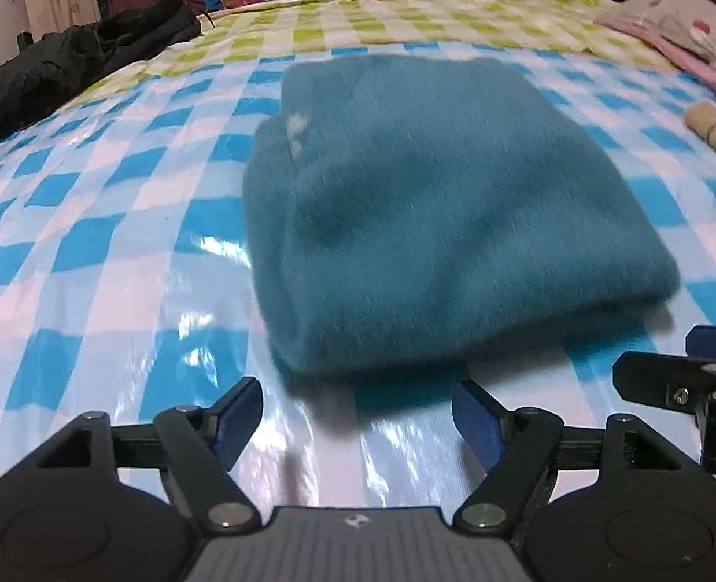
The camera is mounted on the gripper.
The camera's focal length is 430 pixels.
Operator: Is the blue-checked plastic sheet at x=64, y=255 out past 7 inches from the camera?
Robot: Yes
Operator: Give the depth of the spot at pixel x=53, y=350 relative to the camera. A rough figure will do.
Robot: 8 inches
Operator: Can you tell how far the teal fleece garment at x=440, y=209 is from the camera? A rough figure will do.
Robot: 8 inches
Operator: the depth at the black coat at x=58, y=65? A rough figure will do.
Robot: 23 inches
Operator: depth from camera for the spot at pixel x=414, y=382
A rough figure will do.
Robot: 8 inches
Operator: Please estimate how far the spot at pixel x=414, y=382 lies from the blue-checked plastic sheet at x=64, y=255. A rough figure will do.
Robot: 10 inches
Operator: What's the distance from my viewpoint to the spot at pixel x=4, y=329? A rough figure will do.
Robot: 9 inches
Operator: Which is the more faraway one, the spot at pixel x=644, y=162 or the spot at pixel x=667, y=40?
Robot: The spot at pixel x=667, y=40
